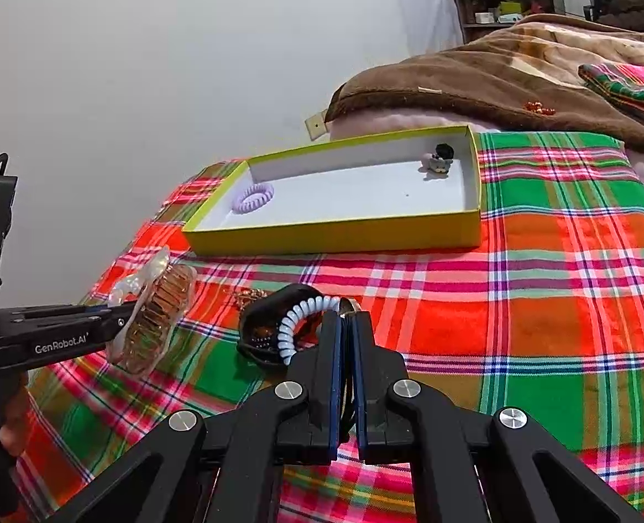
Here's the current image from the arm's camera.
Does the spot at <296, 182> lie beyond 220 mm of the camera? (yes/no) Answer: Yes.
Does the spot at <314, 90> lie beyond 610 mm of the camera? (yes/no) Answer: Yes.
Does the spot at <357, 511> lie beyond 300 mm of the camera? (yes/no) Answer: No.
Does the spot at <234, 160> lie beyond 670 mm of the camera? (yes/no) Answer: No.
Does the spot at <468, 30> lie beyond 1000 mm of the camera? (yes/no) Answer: Yes.
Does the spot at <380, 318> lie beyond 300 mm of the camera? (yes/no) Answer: No.
